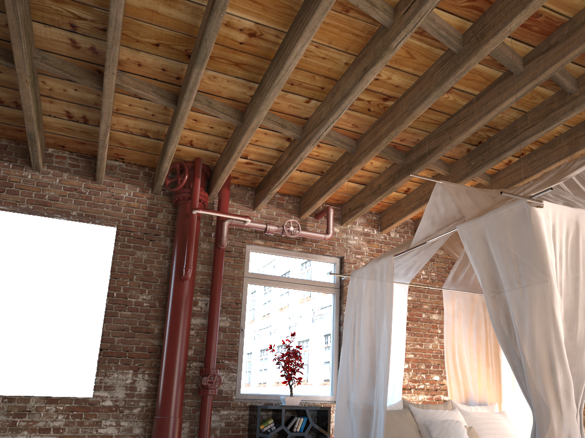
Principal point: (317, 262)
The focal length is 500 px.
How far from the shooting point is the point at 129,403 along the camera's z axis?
5008 mm

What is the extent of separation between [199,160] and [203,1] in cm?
216

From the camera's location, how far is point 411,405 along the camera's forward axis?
482cm

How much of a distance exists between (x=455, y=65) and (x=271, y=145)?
208cm

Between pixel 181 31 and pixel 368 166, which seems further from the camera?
pixel 368 166

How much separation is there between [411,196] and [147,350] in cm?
350

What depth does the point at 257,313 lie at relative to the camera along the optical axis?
19.2 feet

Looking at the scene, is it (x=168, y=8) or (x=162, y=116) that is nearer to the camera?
(x=168, y=8)

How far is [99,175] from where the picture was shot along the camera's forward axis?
521cm

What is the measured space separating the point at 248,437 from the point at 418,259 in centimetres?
260

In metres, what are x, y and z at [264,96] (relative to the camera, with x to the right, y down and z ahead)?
(-0.43, -1.33, 4.01)

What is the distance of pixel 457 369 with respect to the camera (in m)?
5.18

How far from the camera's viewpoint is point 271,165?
5.57 metres

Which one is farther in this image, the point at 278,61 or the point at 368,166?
the point at 368,166

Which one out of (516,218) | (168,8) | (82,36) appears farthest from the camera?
(82,36)

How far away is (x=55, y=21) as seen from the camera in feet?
11.7

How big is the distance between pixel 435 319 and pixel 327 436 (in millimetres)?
2262

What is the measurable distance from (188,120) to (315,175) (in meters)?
1.61

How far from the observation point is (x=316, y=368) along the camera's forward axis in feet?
19.8

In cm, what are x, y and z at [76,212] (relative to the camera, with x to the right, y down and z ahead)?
(-250, -52, 521)

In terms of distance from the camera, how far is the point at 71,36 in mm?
3713

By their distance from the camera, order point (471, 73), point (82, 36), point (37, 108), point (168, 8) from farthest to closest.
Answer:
point (37, 108)
point (471, 73)
point (82, 36)
point (168, 8)

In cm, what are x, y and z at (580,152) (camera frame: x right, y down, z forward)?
(247, -104, 475)
